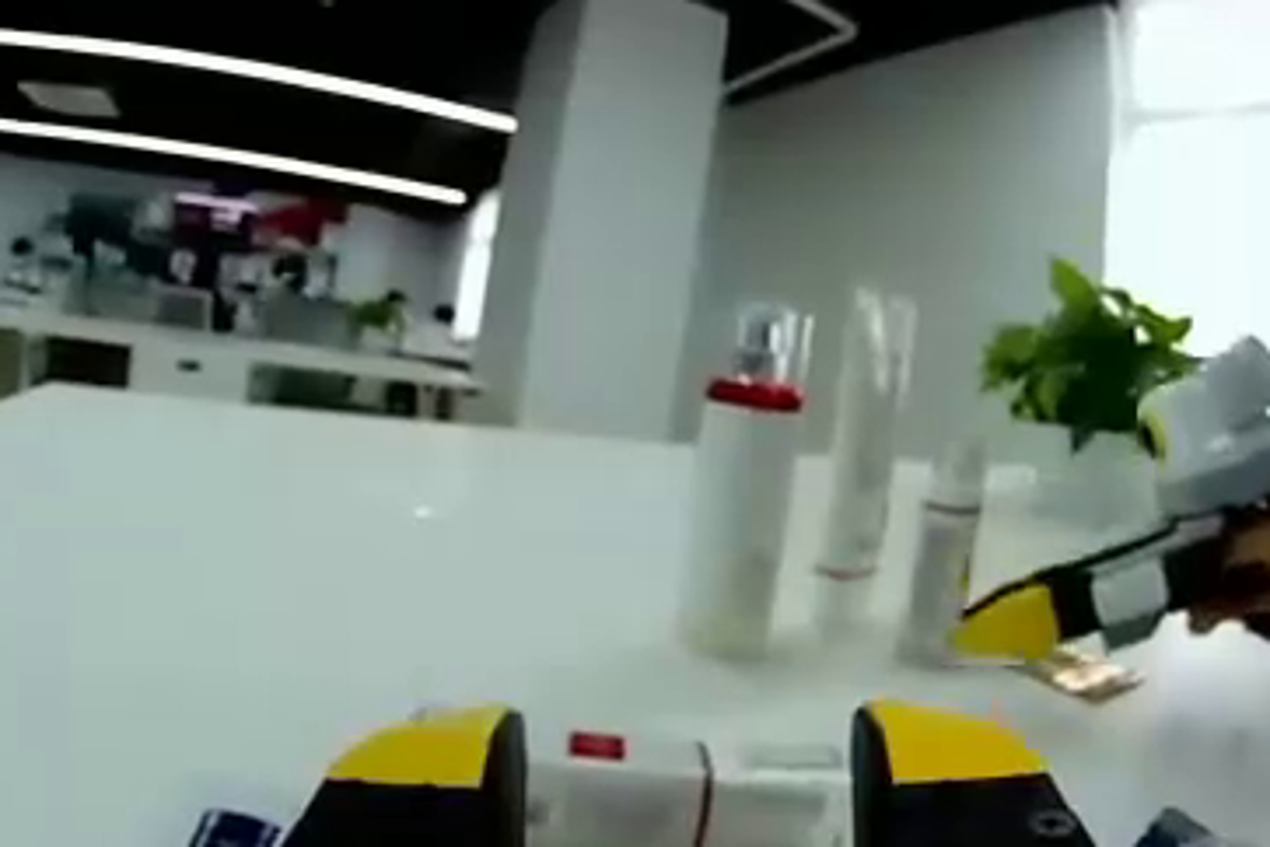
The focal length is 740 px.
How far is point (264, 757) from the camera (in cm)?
17.8
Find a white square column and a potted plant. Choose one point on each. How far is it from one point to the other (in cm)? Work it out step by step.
White square column: at (600, 243), depth ≈ 302.9 cm
Potted plant: at (1079, 365), depth ≈ 93.6 cm
Offset in the image plane ≈ 101.2 cm
Depth offset = 302.9 - 93.6 = 209.3 cm
Distance = sqrt(offset in the image plane^2 + depth offset^2) = sqrt(101.2^2 + 209.3^2) = 232.5 cm
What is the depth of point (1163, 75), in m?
2.10
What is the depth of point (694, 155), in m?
3.21
